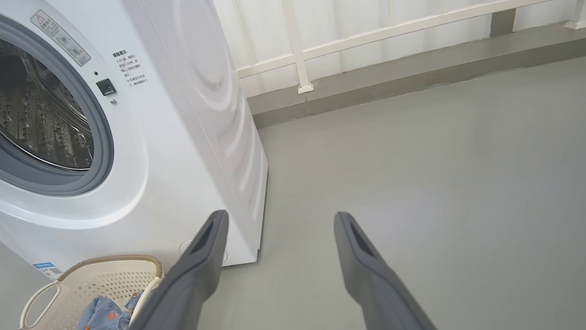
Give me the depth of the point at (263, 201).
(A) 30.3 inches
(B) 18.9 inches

A

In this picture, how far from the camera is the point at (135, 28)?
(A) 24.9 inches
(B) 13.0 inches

B

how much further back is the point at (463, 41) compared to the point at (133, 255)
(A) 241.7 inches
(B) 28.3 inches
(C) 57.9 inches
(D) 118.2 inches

B

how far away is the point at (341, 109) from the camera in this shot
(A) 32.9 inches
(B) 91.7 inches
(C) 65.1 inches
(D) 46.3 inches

D

